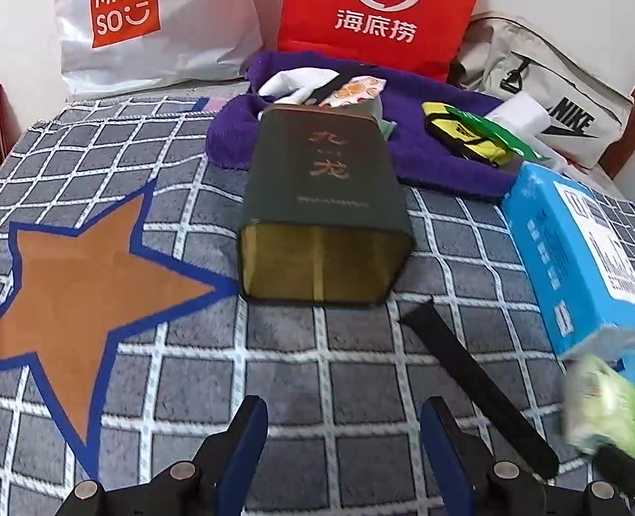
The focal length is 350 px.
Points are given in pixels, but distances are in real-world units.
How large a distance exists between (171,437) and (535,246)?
0.272m

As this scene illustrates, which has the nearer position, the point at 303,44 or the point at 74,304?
the point at 74,304

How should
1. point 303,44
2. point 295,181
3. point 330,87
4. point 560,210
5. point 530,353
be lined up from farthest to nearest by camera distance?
point 303,44 > point 330,87 > point 560,210 > point 530,353 > point 295,181

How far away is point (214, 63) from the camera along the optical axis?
336 mm

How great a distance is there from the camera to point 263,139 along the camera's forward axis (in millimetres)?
185

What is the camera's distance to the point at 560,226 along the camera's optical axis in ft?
0.662

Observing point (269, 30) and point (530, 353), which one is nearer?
point (530, 353)

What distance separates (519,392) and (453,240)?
121 mm

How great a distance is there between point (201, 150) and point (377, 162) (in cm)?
15.6

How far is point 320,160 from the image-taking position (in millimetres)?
172

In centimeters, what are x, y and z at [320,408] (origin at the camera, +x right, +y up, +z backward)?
(0.1, -7.0, -15.1)

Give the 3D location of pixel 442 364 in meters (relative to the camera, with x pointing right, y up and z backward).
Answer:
(0.070, -0.058, -0.177)

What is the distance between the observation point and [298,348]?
0.559ft

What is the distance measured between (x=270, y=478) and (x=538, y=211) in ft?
0.842

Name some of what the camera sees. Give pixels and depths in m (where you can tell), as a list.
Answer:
- purple towel (433, 162): 0.255 m
- black strap (478, 391): 0.168 m
- Nike bag (546, 89): 0.374 m
- white Miniso bag (142, 10)
- dark green tin (321, 196): 0.153 m
- blanket (69, 459): 0.111 m

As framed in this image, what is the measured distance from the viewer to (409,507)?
12.3 cm

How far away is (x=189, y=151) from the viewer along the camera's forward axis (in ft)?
0.869

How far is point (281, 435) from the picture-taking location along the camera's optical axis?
0.139 meters
